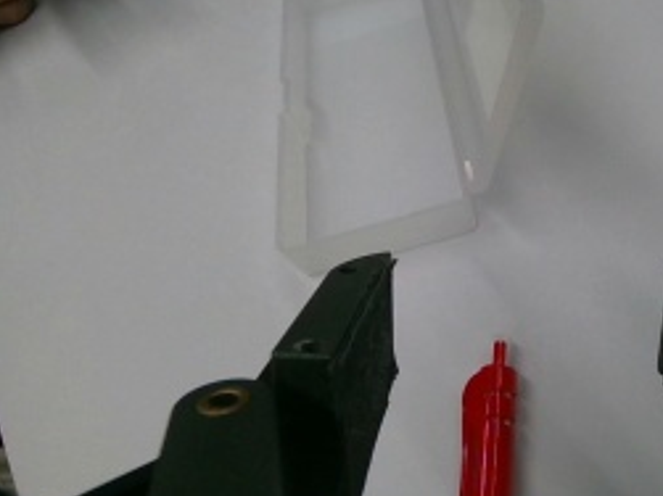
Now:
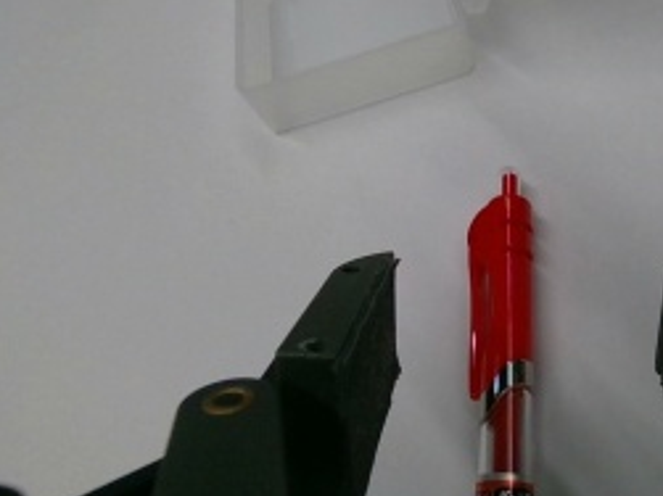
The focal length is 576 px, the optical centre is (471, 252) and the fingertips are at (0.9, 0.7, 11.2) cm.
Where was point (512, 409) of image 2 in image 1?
out of view
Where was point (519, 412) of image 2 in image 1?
out of view
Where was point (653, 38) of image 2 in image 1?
[634, 207]
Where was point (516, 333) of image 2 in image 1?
out of view
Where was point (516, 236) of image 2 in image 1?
[503, 403]
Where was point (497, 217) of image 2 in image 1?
[487, 385]
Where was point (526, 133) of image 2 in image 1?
[520, 296]
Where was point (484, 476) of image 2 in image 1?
out of view
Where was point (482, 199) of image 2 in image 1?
[475, 363]
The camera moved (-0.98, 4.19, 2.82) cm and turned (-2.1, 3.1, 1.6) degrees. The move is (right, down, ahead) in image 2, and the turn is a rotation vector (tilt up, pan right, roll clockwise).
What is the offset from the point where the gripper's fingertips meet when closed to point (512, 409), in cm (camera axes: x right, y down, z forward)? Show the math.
Match in image 1: out of view, so can't triangulate
Estimated depth ≈ 12.2 cm
Right of the camera = (x − centre x) × depth ÷ focal length = (512 − 471) × 12.2 ÷ 576 = 0.9 cm
Down from the camera = (y − centre y) × depth ÷ focal length = (409 − 252) × 12.2 ÷ 576 = 3.3 cm
From the fingertips = (right, down, depth) − fingertips = (0.9, 3.3, 12.2) − (0.9, 0.7, 11.2) = (0.0, 2.6, 1.0) cm
Between the fingers? no
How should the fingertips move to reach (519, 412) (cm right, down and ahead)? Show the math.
Match in image 1: out of view, so can't triangulate
Estimated depth ≈ 12.2 cm
Right of the camera = (x − centre x) × depth ÷ focal length = (519 − 471) × 12.2 ÷ 576 = 1.0 cm
Down from the camera = (y − centre y) × depth ÷ focal length = (412 − 252) × 12.2 ÷ 576 = 3.4 cm
From the fingertips = (right, down, depth) − fingertips = (1.0, 3.4, 12.2) − (0.9, 0.7, 11.2) = (0.1, 2.7, 1.0) cm
Between the fingers? no
